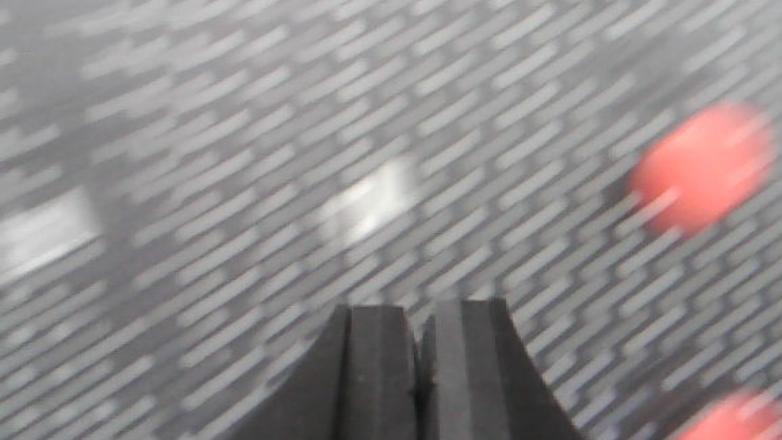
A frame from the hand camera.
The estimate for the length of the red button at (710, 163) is 6.2 centimetres.
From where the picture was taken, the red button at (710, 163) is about 26.6 centimetres away.
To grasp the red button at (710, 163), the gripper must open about 3.7 centimetres.
